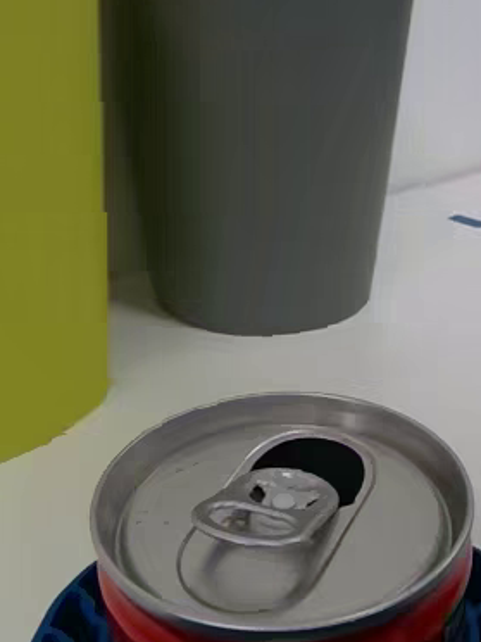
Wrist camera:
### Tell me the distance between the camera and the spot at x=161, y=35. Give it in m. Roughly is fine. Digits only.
0.36

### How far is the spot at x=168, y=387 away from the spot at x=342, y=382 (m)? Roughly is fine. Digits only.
0.10

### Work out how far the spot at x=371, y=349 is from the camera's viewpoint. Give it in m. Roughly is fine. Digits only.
0.41

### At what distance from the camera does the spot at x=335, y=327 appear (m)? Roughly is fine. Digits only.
0.44

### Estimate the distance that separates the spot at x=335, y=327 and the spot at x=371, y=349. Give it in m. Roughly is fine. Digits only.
0.04

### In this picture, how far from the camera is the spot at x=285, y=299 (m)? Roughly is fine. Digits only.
0.42

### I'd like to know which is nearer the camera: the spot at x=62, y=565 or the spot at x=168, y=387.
spot at x=62, y=565

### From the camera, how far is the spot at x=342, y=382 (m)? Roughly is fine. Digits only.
0.38

